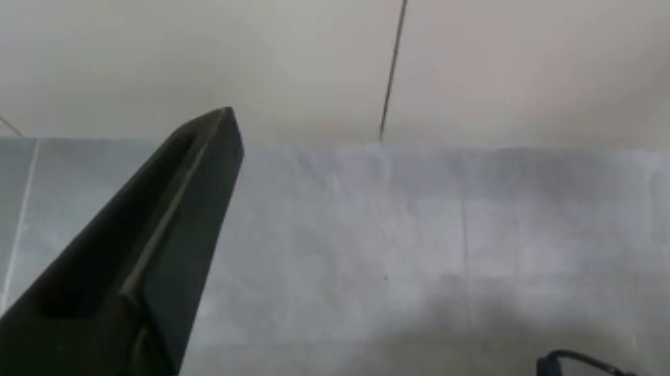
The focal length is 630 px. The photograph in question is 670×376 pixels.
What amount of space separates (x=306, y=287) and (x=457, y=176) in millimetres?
235

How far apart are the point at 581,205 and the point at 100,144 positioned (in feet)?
2.010

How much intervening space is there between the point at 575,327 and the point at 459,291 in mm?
153

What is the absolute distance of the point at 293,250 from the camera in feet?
2.542

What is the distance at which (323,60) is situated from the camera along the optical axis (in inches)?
20.27

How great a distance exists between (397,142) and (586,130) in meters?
0.215

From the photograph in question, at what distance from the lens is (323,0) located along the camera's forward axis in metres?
0.434

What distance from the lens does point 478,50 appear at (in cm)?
50.0

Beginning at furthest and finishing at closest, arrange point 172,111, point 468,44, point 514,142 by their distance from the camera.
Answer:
point 514,142 → point 172,111 → point 468,44

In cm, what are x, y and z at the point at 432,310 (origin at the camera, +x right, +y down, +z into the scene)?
(12.1, 14.8, 75.8)

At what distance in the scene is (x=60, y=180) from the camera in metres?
0.785

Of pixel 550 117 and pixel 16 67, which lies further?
pixel 550 117

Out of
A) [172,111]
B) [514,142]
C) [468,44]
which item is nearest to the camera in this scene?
[468,44]

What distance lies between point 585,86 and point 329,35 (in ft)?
0.845

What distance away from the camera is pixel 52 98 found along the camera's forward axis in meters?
0.577

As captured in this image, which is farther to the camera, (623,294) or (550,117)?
(623,294)

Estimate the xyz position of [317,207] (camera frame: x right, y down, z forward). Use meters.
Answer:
(-0.018, 0.023, 0.787)

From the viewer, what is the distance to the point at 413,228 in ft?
2.577

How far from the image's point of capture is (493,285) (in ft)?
2.524

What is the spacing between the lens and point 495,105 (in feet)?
1.986

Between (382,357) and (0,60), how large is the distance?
1.605 ft

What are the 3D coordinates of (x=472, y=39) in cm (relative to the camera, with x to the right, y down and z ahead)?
(11.0, -11.9, 48.0)
